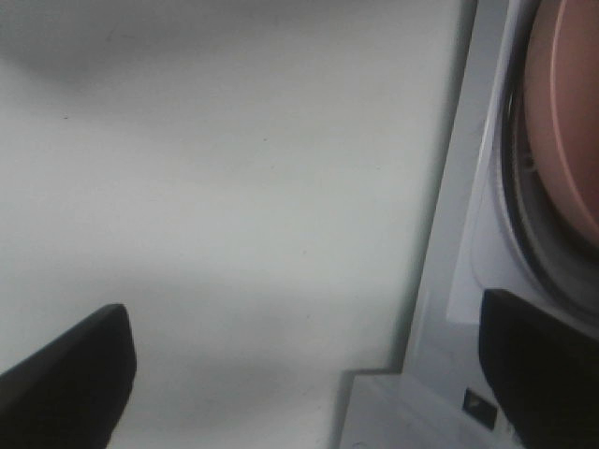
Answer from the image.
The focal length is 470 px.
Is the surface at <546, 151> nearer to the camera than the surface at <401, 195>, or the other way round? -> the surface at <546, 151>
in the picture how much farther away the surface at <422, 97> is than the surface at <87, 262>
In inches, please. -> ~2.5 inches
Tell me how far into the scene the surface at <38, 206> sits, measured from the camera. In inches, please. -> ~9.1 inches
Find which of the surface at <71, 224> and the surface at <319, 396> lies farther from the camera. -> the surface at <319, 396>
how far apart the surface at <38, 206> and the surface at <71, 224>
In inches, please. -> ~0.7 inches
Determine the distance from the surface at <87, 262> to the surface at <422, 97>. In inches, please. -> ~8.7 inches
